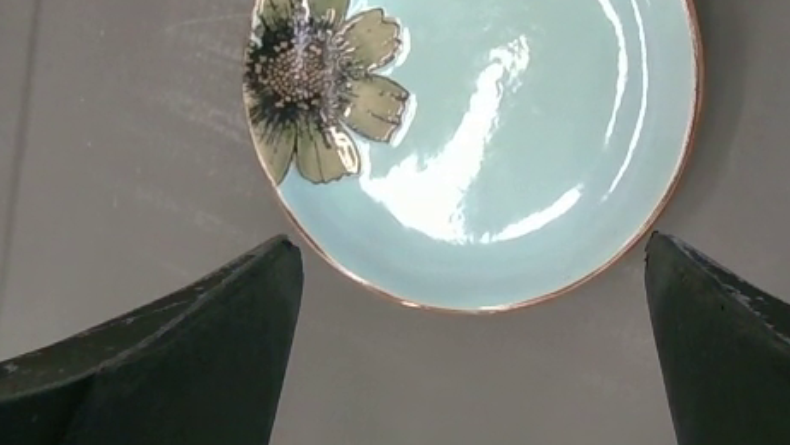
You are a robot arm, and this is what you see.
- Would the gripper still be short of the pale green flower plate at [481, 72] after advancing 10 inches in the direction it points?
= no
